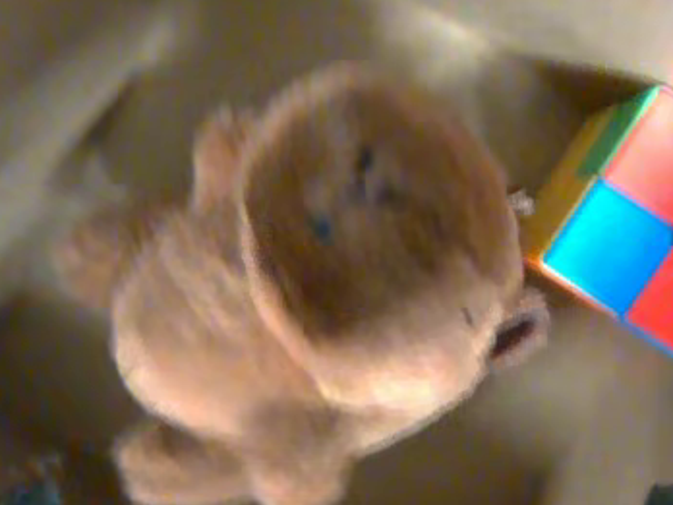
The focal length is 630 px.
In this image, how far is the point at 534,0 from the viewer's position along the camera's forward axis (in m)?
0.14

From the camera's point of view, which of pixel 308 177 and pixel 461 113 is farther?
pixel 461 113

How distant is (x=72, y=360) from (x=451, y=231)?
149mm

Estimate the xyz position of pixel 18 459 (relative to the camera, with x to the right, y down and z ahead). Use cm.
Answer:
(-10.7, 7.0, 21.1)

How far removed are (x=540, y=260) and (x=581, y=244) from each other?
0.033 feet

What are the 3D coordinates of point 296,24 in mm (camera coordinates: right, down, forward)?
(-12, -71, 200)

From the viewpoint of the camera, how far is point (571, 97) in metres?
0.19

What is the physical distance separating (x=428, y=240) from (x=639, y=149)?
0.06m

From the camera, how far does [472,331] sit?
12.4cm

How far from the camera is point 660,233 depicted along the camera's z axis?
14.7 cm

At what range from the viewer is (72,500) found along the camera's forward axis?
0.21m

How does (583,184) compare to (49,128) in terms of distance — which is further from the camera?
(49,128)

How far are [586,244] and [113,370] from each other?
0.16 m

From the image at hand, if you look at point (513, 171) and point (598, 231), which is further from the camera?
point (513, 171)

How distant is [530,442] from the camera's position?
20.4cm

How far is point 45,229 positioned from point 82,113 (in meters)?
0.04

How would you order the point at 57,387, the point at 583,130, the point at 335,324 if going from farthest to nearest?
the point at 57,387 → the point at 583,130 → the point at 335,324

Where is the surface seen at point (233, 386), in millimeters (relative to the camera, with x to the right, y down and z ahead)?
(-23, 29, 138)

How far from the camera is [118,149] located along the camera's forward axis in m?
0.21

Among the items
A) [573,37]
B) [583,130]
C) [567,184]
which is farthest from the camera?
[583,130]

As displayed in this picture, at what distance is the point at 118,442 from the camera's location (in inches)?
8.51

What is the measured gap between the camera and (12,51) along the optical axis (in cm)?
15.0

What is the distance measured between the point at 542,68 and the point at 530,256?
0.204 ft
